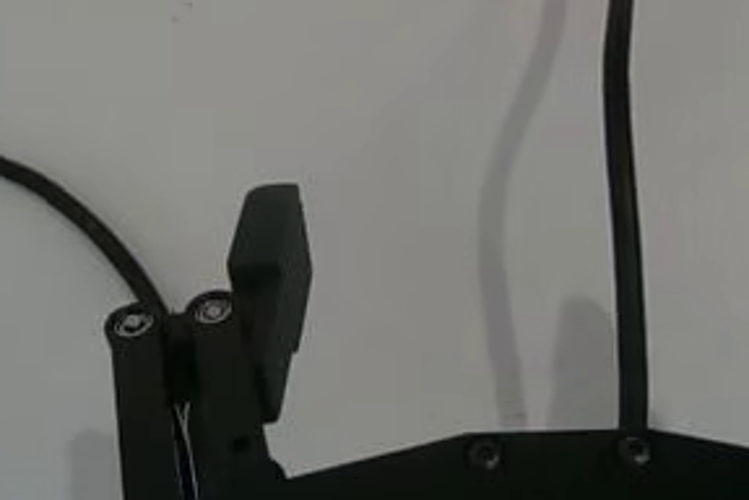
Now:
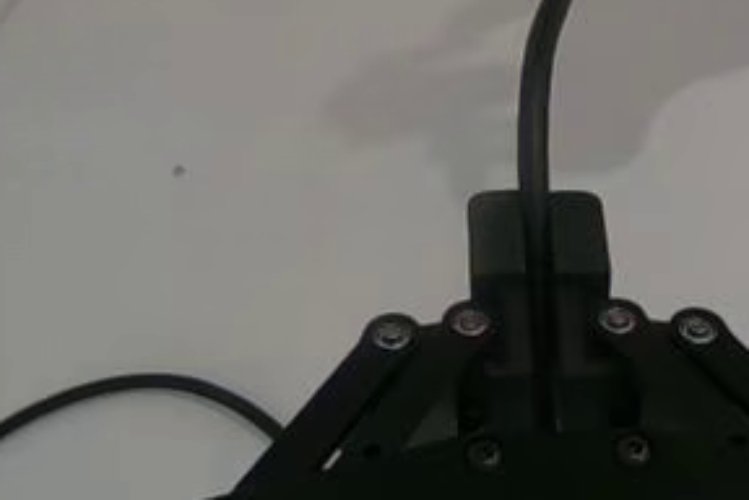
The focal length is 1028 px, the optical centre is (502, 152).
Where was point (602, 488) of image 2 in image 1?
on the gripper
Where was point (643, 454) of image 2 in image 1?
on the gripper
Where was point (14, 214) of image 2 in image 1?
out of view
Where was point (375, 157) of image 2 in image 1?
out of view
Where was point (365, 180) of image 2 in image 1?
out of view
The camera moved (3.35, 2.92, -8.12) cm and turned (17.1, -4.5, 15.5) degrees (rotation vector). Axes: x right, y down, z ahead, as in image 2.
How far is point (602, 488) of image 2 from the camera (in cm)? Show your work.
Match in image 1: it moves with the camera, so can't triangulate
Depth by eye ≈ 10.7 cm
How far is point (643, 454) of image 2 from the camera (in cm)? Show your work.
Match in image 1: it moves with the camera, so can't triangulate
Depth by eye ≈ 11.2 cm
